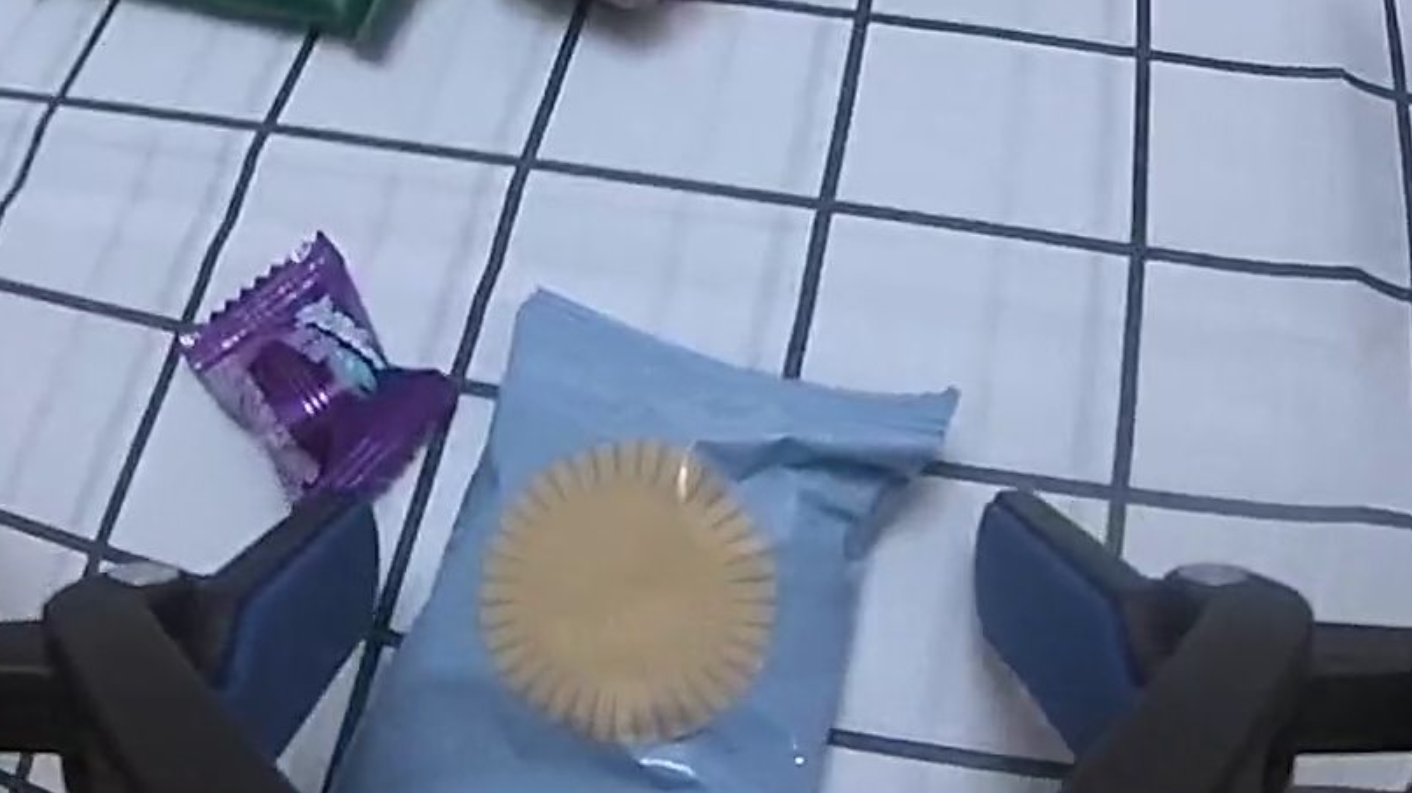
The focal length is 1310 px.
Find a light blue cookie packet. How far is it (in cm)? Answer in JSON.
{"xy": [461, 776], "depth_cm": 14.8}
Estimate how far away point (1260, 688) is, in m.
0.08
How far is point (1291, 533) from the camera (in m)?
0.16
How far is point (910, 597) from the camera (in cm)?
16.4
